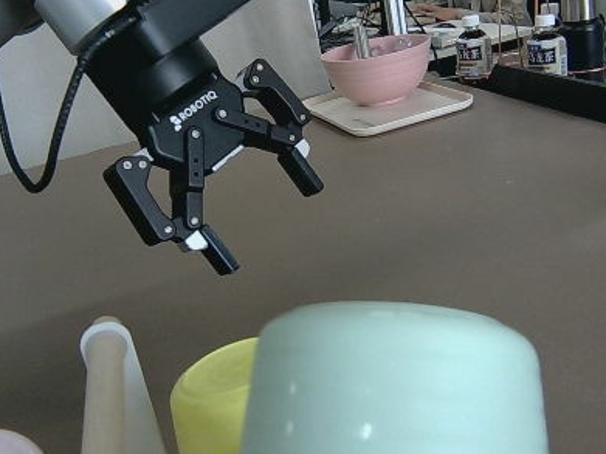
In this picture, how far from the camera is the spot at x=174, y=140 (cm)? No need to be exact.
Answer: Approx. 43 cm.
How far off is the spot at x=169, y=417 from whoever took this picture (cm)? No need to be exact.
Answer: Approx. 53 cm.
How far into the scene is the spot at x=552, y=257, counting from the camera (cm)? No need to be exact.
Answer: Approx. 64 cm.
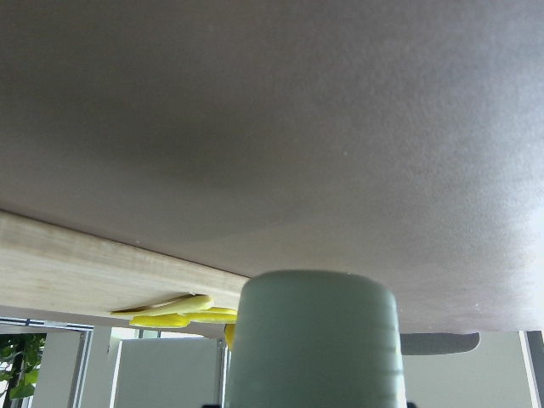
In this picture, how far from the camera is the spot at x=380, y=350 (cm)? No need to be exact.
Answer: Approx. 15 cm.
How far off is the spot at x=229, y=32 from whoever took this picture (cm)? No need to be exact.
Answer: Approx. 8 cm.
How far into the scene is the spot at x=349, y=303, counting from the camera (cm)? No need to be exact.
Answer: Approx. 14 cm.
